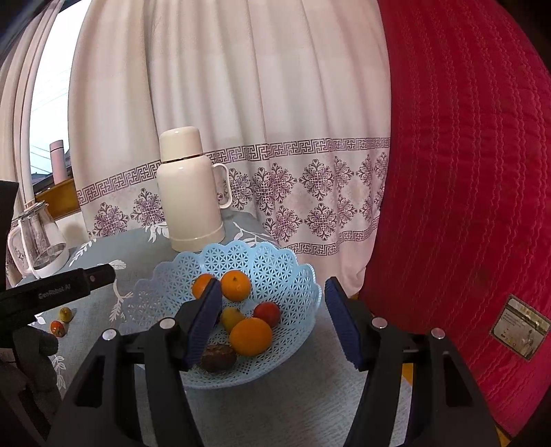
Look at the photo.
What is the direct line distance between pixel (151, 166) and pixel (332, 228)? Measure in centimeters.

~67.9 cm.

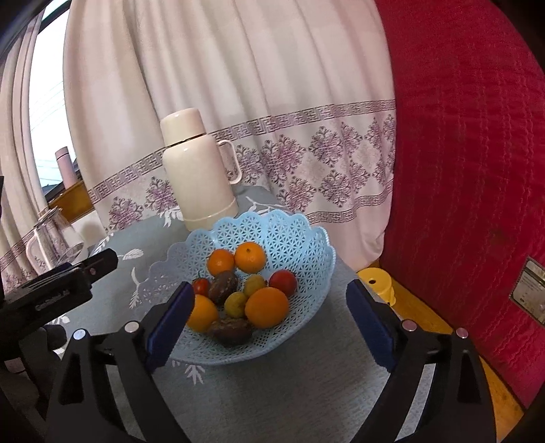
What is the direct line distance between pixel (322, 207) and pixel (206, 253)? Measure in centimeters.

~61.6 cm.

